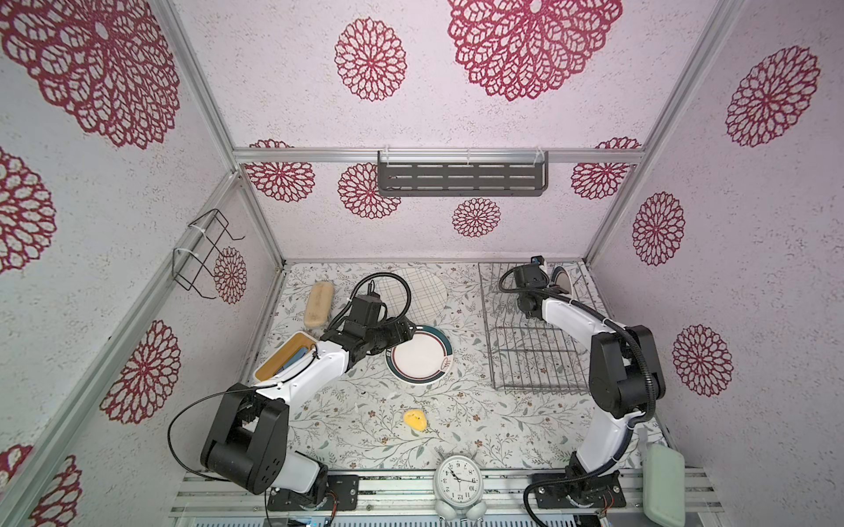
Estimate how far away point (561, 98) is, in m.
0.844
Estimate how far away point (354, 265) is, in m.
1.224
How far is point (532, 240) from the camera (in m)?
1.227
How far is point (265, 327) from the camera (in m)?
1.078
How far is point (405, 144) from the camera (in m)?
0.933
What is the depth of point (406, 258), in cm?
126.8
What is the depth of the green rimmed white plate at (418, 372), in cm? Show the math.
Edges: (391, 372), (445, 372)
Real size ~ 15.5 cm
Size in pixels = 445 - 391 = 54 px
Focal length ~ 330 px
Depth = focal length * real size / size in pixels = 330 * 15.5 / 54 = 94.7 cm
